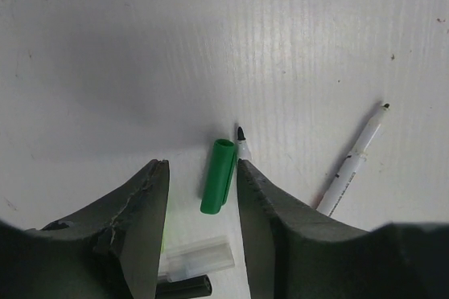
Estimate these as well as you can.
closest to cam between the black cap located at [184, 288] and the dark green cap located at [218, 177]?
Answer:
dark green cap
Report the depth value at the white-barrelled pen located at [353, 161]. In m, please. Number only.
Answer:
0.17
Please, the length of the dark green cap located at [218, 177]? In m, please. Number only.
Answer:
0.04
